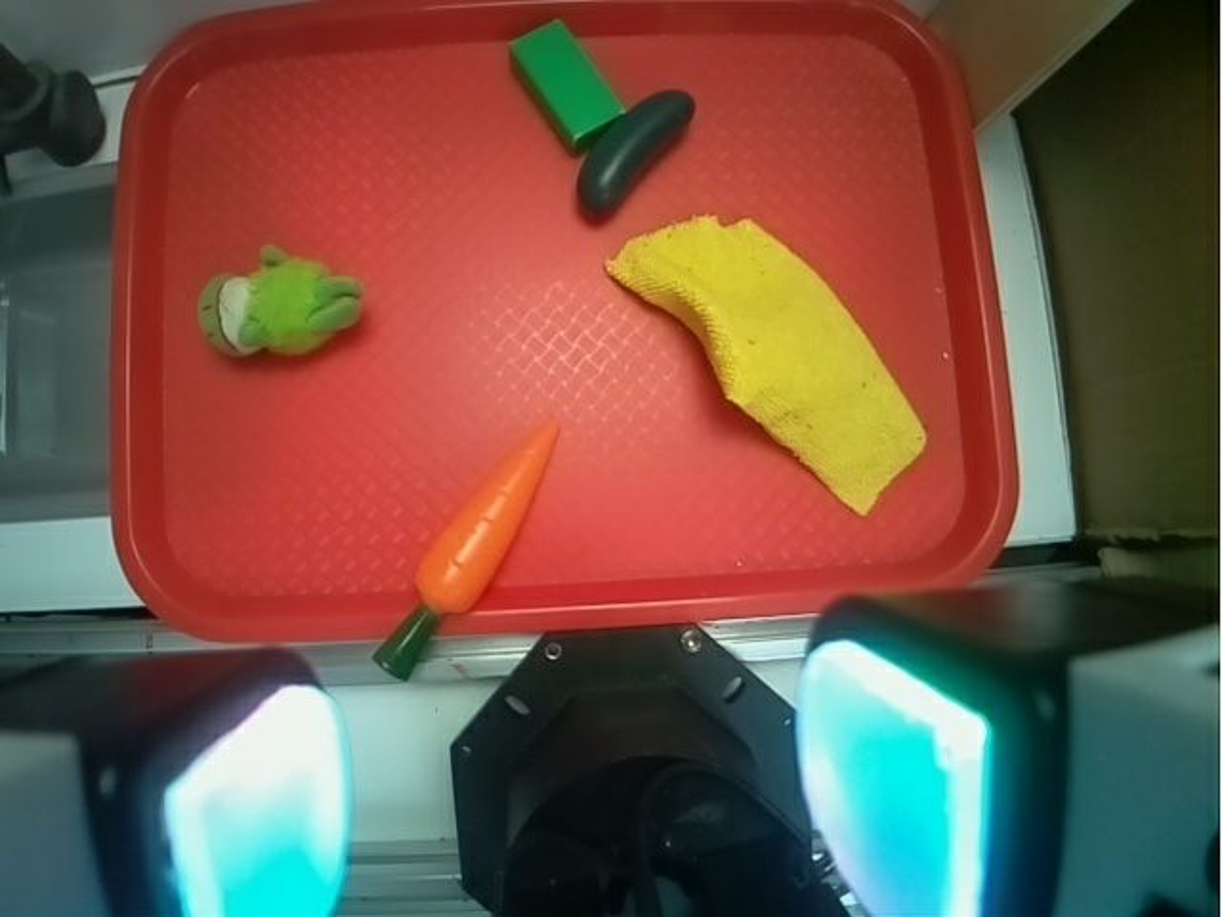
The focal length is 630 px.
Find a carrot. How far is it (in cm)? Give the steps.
Pixel: (489, 526)
Edge pixels: (386, 669), (556, 431)
Apparent span = √((556 - 386)² + (669 - 431)²) = 292 px
Actual span ≈ 11.9 cm
Depth = focal length × actual span / apparent span = 630 × 11.9 / 292 = 25.7 cm
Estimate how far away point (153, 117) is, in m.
0.28
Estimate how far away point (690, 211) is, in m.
0.29
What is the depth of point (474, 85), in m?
0.29
